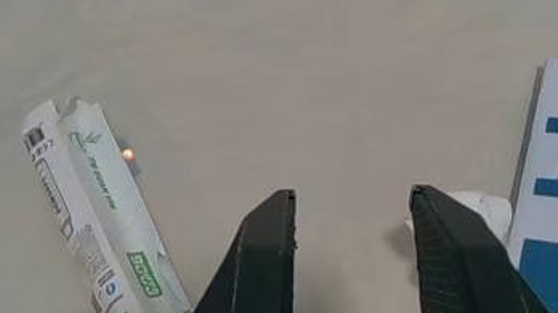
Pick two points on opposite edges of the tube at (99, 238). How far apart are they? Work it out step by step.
Actual size: about 3.7 cm
Endpoints: (72, 250), (151, 216)
Size in pixels = sqrt((151 - 72)^2 + (250 - 216)^2) = 86 px
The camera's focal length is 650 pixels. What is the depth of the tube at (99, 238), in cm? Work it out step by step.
Distance = focal length * actual size / size in pixels = 650 * 3.7 / 86 = 28.0 cm
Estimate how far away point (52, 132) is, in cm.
31.4
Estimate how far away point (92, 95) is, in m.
0.341
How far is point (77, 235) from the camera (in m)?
0.280
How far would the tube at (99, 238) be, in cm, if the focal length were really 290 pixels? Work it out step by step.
Distance = focal length * actual size / size in pixels = 290 * 3.7 / 86 = 12.5 cm
